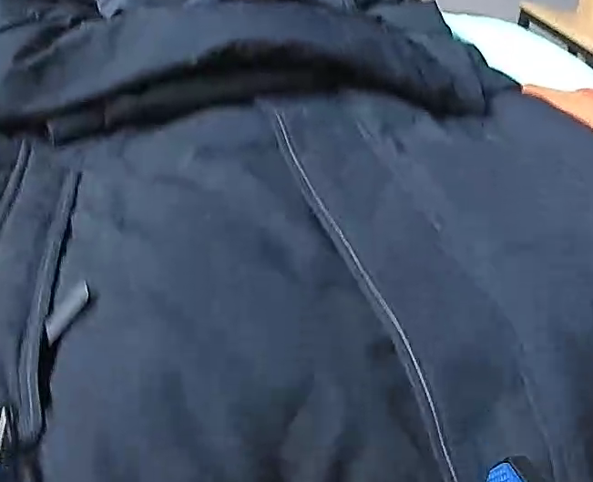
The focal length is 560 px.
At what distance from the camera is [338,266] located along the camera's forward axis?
24.4 centimetres

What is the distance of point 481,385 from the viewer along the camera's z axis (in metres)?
0.212

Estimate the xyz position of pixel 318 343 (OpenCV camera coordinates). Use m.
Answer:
(0.009, 0.039, 0.209)

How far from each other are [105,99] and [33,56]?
0.069 m

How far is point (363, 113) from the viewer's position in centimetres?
35.2

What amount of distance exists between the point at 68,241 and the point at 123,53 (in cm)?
16.8

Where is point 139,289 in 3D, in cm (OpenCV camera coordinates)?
(-6.2, 1.9, 21.4)

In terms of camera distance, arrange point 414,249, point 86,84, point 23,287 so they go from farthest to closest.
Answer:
point 86,84 > point 414,249 > point 23,287

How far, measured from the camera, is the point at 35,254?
239 millimetres

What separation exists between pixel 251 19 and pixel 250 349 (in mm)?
255

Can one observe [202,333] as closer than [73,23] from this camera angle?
Yes

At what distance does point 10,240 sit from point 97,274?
6.4 cm

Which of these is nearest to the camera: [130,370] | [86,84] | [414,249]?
[130,370]

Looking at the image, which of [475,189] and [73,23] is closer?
[475,189]

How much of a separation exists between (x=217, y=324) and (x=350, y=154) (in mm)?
146

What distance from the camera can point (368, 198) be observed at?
0.929 ft

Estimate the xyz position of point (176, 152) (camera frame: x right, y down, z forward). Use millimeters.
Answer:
(-69, -52, 318)

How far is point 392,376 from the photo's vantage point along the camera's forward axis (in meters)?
0.207

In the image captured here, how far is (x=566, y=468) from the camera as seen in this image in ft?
0.620

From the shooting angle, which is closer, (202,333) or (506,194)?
(202,333)

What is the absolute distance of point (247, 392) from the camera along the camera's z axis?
0.188 meters

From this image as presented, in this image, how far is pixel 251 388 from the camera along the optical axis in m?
0.190
